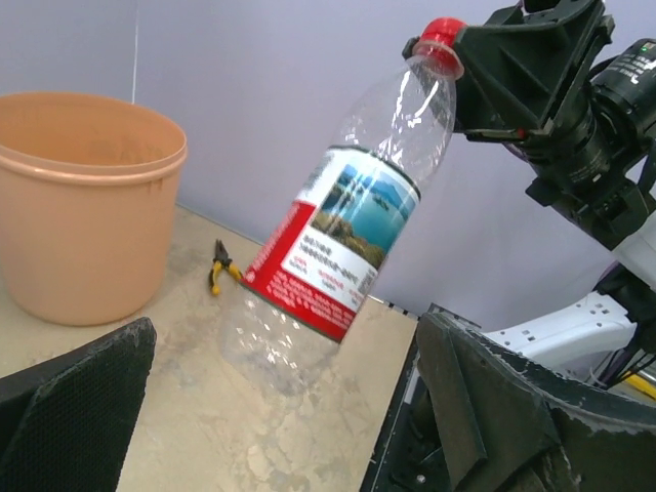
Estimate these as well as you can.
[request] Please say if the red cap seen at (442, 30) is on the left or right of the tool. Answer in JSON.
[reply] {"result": "right"}
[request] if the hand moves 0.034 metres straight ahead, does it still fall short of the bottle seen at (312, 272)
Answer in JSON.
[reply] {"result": true}
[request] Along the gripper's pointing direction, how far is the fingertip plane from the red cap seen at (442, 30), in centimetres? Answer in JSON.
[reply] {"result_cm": 17.9}
